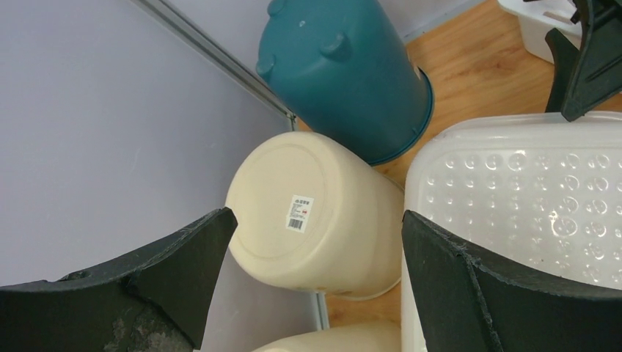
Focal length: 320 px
The distance separating the large container near column 316, row 205 from the fingertips is 8.6 inches.
